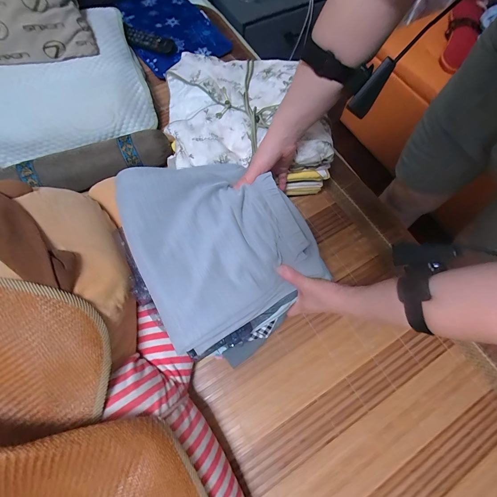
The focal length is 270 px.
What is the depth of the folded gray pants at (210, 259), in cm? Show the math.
Edges: (121, 171), (205, 353)
Physical span ≈ 30.2 cm
Apparent span = sqrt((205 - 121)^2 + (353 - 171)^2) = 200 px
Depth = focal length * physical span / apparent span = 270 * 30.2 / 200 = 40.8 cm
